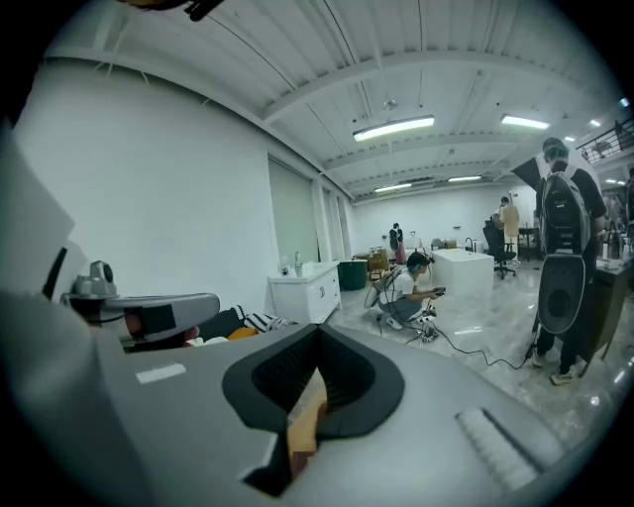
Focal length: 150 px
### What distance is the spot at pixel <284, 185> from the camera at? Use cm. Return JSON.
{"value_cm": 234.7}

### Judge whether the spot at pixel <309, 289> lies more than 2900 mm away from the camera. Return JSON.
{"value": false}

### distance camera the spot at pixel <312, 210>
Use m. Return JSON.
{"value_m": 3.180}

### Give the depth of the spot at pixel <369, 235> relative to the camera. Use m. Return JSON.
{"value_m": 4.930}

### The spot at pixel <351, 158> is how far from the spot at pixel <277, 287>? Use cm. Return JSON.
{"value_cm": 281.0}

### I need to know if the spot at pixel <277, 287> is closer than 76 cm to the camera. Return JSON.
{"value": false}

